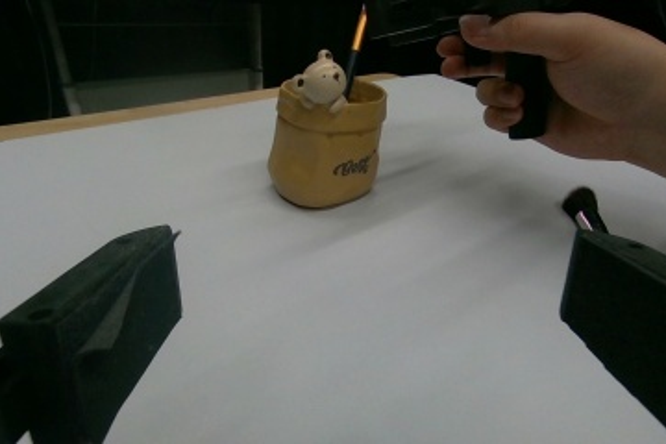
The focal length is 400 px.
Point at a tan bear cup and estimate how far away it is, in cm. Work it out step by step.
Position in the image: (324, 160)
Edges: (274, 135), (376, 150)
Span in pixels = sqrt((376 - 274)^2 + (150 - 135)^2) = 103 px
Real span ≈ 7.5 cm
Depth = focal length * real span / span in pixels = 400 * 7.5 / 103 = 29.1 cm
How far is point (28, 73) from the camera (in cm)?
141.5
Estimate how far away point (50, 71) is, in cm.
139.4
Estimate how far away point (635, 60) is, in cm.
22.2
